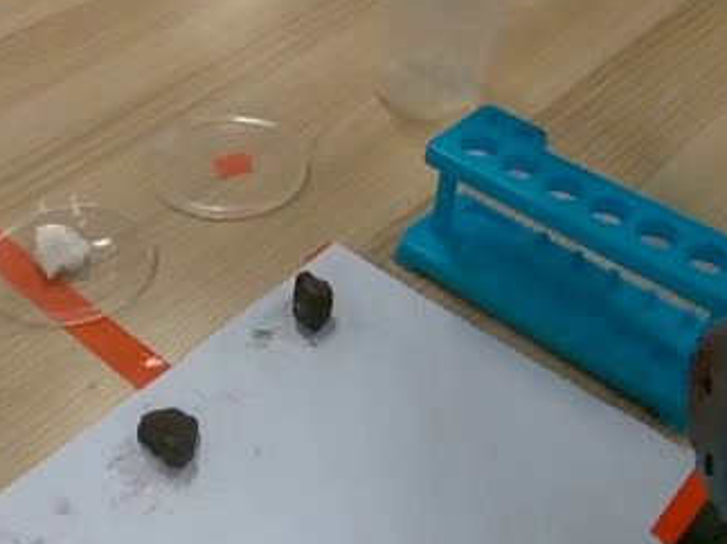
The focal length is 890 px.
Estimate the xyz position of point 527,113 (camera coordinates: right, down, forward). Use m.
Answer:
(0.100, -0.098, 0.577)

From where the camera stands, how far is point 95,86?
0.573 metres

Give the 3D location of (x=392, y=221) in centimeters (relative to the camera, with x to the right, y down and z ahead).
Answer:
(1.5, -2.7, 49.3)

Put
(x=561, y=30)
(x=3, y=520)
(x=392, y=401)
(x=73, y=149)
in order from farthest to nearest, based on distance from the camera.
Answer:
(x=561, y=30)
(x=73, y=149)
(x=392, y=401)
(x=3, y=520)

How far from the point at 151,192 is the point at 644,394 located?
0.279 meters

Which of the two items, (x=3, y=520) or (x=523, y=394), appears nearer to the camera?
(x=3, y=520)

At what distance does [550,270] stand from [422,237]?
2.56 inches

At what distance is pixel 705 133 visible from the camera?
1.880ft

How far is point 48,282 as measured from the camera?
43.9cm

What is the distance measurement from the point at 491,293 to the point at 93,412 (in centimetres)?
19.7

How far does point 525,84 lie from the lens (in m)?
0.603

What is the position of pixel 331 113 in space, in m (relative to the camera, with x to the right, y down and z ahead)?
(-0.021, -0.098, 0.564)

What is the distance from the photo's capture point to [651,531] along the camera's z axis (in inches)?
14.29

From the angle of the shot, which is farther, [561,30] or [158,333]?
[561,30]

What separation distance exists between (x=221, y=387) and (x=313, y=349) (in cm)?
4.9

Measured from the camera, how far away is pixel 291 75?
59.4 cm

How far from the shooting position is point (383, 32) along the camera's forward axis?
54.6cm

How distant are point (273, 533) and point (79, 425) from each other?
0.101 m

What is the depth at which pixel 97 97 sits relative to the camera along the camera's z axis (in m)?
0.562

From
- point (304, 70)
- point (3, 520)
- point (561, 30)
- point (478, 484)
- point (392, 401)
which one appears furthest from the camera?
point (561, 30)

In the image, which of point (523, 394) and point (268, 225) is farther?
point (268, 225)

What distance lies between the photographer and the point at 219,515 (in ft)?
1.148

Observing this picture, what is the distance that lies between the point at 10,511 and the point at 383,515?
15.3 cm
